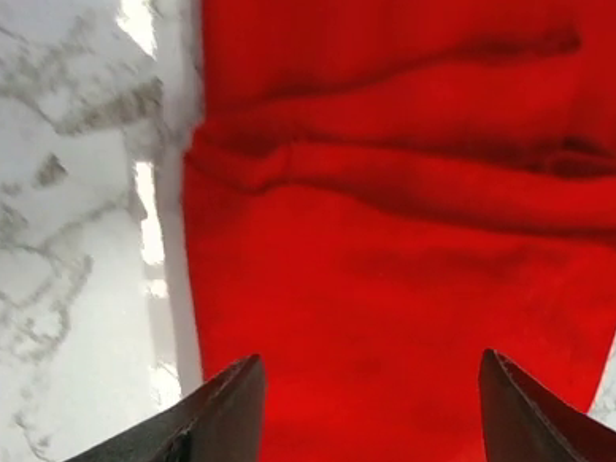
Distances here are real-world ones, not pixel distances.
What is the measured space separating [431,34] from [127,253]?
0.103 metres

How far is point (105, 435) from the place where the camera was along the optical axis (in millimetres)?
199

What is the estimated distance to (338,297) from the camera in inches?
7.96

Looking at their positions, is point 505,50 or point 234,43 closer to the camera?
point 234,43

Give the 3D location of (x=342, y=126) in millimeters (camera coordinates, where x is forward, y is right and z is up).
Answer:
(174, 10, 28)

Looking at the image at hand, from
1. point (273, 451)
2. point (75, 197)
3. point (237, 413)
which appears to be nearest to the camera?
point (237, 413)

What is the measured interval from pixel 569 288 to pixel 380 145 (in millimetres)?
124

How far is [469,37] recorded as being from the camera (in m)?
0.182

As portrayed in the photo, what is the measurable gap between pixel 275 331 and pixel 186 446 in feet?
0.347

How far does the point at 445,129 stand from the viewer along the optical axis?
0.190 m

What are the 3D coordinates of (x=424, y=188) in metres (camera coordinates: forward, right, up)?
(0.191, 0.036, 0.013)

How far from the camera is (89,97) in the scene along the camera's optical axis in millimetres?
154

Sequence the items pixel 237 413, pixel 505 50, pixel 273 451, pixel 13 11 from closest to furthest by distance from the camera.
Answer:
pixel 237 413 → pixel 13 11 → pixel 505 50 → pixel 273 451

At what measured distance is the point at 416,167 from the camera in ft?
0.613

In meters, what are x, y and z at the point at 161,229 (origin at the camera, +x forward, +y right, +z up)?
(0.177, -0.040, 0.000)

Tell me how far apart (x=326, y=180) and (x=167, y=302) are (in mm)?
60

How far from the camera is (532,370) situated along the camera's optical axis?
26.7cm

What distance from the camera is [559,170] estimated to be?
0.212 metres

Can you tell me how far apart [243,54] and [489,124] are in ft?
0.266

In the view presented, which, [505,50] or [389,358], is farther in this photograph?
[389,358]

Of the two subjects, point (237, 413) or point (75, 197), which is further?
point (75, 197)

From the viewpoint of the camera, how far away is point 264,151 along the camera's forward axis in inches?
6.54

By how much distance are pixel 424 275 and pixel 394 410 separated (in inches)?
2.25
